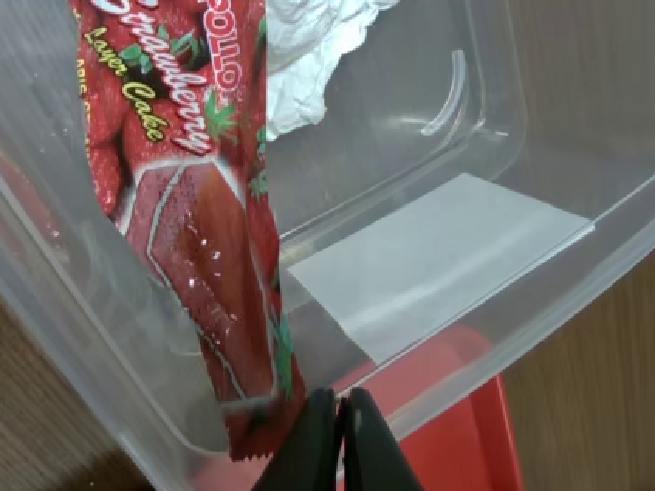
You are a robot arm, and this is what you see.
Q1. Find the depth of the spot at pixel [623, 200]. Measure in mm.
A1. The camera is 159 millimetres from the spot at pixel [623, 200].

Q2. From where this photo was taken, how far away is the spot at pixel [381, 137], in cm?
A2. The camera is 21 centimetres from the spot at pixel [381, 137].

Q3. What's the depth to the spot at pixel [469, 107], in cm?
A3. Its depth is about 22 centimetres.

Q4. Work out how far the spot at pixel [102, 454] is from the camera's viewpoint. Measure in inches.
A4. 8 inches from the camera.

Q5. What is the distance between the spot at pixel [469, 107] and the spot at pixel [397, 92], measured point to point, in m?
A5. It's about 0.04 metres.

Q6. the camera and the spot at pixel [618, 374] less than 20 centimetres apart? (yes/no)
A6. no

